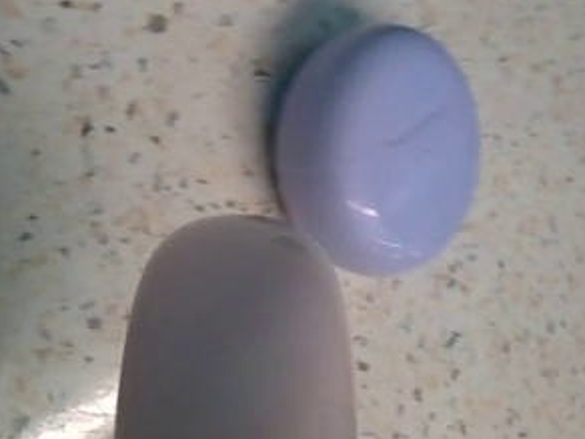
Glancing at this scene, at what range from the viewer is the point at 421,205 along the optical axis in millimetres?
154

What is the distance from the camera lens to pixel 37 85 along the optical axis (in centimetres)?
11.8

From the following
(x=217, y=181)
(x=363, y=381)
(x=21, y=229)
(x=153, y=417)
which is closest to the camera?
(x=153, y=417)

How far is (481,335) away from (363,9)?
90mm

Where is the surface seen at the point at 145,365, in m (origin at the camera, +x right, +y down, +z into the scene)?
(-0.012, 0.012, 0.061)

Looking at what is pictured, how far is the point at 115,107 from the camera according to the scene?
12.8 cm

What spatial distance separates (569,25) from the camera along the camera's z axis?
231mm

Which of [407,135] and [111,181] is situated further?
[407,135]

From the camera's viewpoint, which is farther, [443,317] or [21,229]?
[443,317]

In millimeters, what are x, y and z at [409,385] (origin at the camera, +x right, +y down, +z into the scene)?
(27, 40, 187)

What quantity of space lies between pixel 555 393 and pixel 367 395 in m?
0.086

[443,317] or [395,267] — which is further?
[443,317]

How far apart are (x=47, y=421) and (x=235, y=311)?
7.3 centimetres

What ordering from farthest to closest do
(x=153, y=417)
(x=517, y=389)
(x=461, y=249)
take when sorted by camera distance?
(x=517, y=389), (x=461, y=249), (x=153, y=417)

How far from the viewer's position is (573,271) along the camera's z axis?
0.785 ft

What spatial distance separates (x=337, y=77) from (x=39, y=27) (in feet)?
0.175

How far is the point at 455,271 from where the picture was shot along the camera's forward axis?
197 mm

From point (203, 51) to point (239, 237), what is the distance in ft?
0.258

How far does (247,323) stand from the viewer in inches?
2.41

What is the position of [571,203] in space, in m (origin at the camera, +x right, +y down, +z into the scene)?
(0.081, -0.004, 0.236)

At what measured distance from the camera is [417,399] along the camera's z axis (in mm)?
189

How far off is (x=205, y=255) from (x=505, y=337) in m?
0.164

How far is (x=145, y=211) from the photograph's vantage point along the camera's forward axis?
0.133 metres
